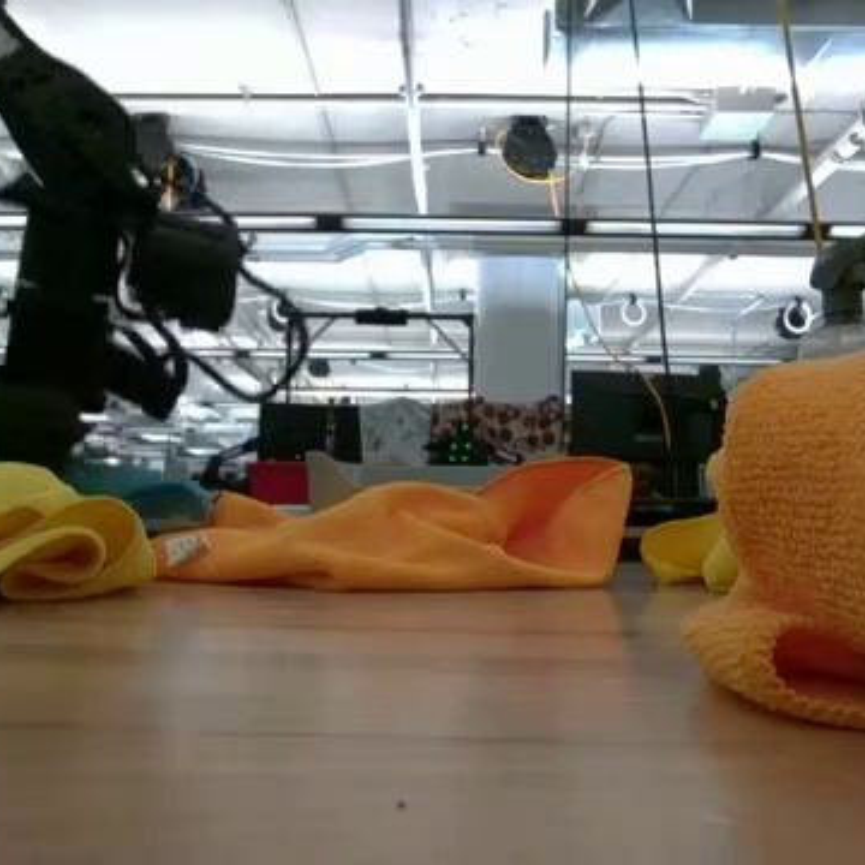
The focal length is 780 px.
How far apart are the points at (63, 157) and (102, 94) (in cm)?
5.0
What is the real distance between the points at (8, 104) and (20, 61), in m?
0.03
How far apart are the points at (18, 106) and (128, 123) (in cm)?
6.2
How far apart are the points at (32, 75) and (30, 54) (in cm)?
2.0
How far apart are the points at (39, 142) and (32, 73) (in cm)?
4.1
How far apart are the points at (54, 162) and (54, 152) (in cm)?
1.2
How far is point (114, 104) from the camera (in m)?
0.50
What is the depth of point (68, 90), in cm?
48.4
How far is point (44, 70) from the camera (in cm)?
48.1
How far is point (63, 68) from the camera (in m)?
0.48
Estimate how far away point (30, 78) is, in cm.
47.7
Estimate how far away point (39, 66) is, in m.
0.48
